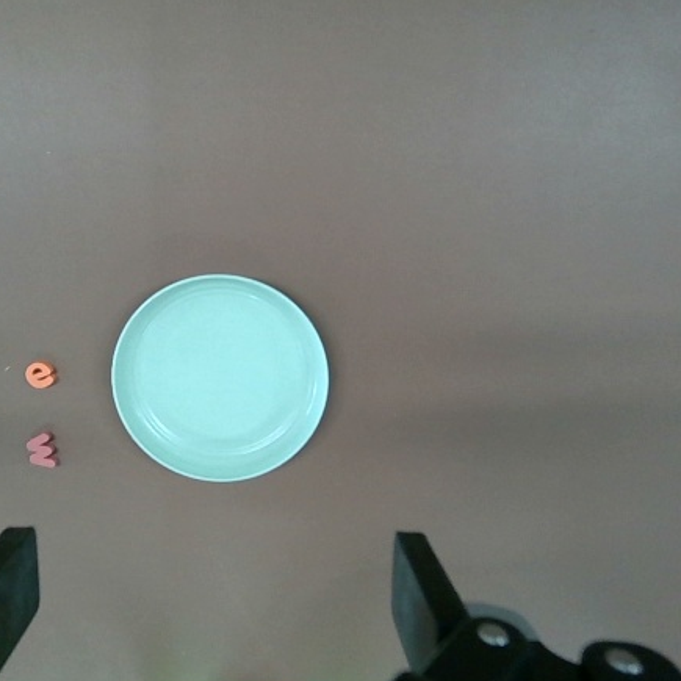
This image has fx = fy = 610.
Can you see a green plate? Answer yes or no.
yes
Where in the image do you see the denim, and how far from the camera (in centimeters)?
not in the image
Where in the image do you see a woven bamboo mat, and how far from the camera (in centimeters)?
can't see any woven bamboo mat
